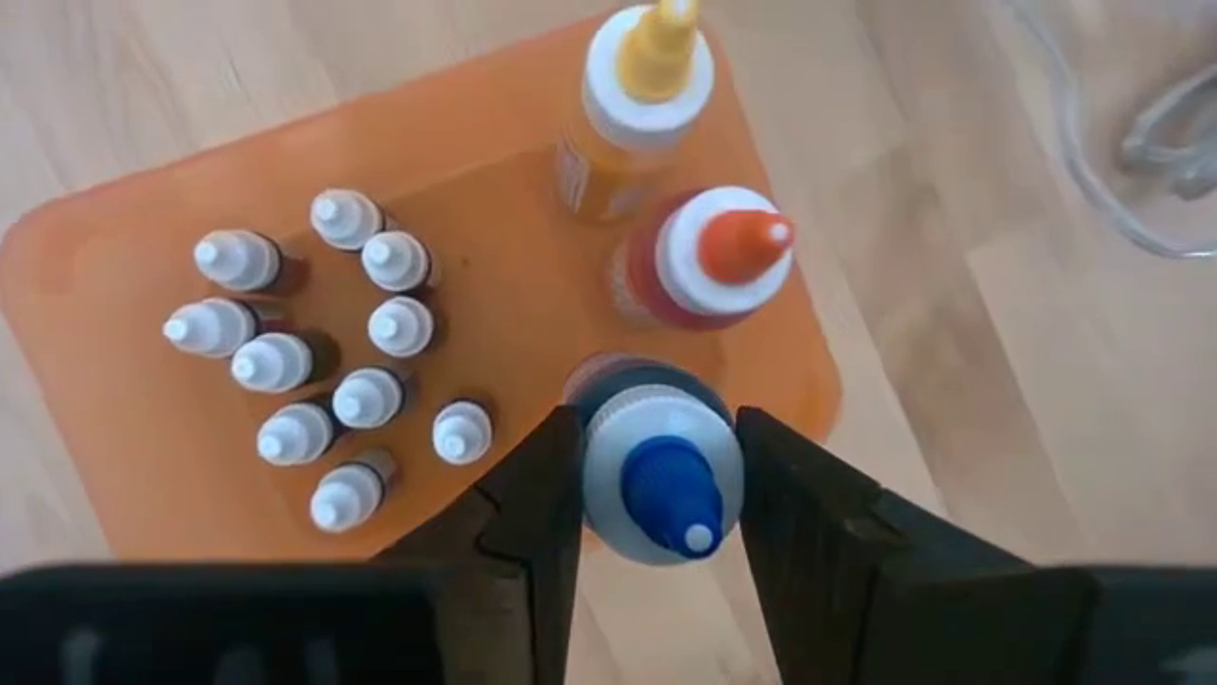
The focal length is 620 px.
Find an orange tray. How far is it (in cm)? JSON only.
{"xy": [115, 248], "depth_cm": 20.6}
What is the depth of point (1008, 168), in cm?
23.9
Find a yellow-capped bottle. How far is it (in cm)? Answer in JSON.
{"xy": [643, 71], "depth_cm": 11.9}
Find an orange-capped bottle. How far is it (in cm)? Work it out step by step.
Pixel: (719, 257)
Endpoints: (666, 213), (743, 319)
Size in pixels = sqrt((743 - 666)^2 + (319 - 213)^2) = 131 px
Physical size ≈ 2.8 cm
Depth = focal length * physical size / size in pixels = 620 * 2.8 / 131 = 13.3 cm
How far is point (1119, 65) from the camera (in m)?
0.242
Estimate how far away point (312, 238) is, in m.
0.213
